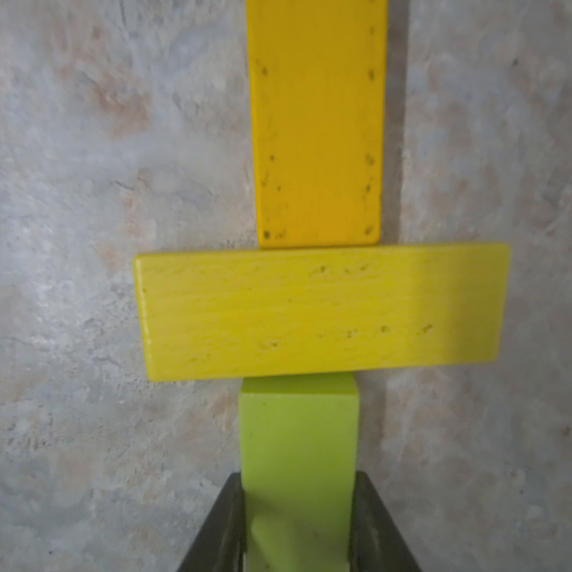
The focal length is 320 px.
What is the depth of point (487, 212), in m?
0.096
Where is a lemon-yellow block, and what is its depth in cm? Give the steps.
Position in the image: (240, 312)
Endpoints: (140, 317), (503, 305)
Size in the image = sqrt((503 - 140)^2 + (317 - 305)^2) = 363 px
True size: about 9.1 cm
Distance from the camera = focal length * true size / size in the image = 320 * 9.1 / 363 = 8.0 cm
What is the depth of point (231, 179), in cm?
8.7
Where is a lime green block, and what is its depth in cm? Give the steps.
Position in the image: (297, 412)
Endpoints: (241, 472), (354, 472)
Size in the image = 354 - 241 = 113 px
True size: about 2.9 cm
Distance from the camera = focal length * true size / size in the image = 320 * 2.9 / 113 = 8.2 cm
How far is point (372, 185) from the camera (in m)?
0.077
